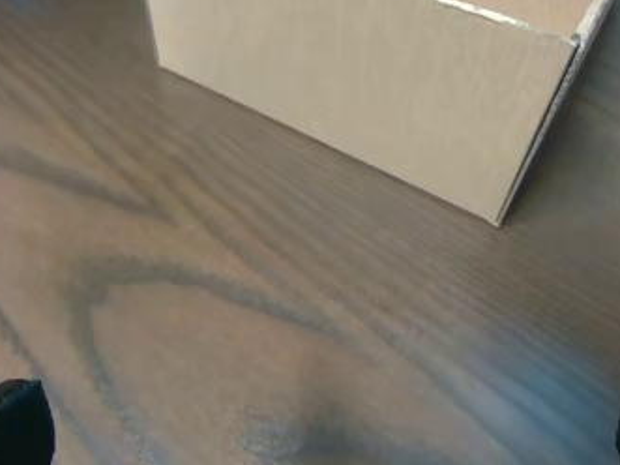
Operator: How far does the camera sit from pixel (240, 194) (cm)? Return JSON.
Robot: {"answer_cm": 27.2}
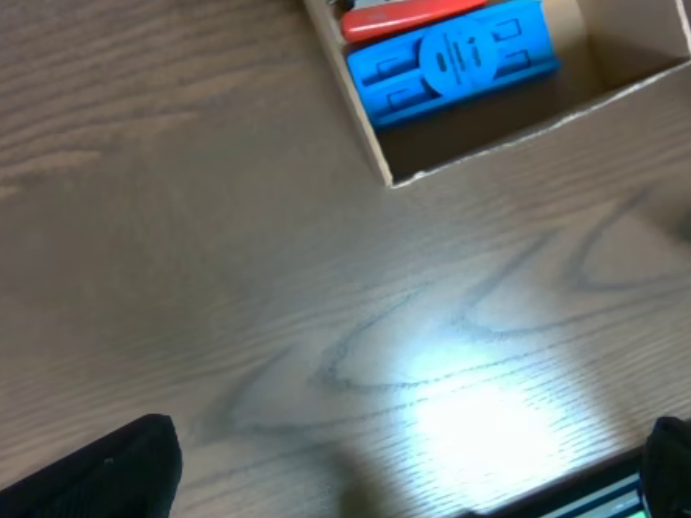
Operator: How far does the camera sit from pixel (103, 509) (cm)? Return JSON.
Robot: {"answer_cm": 7.9}
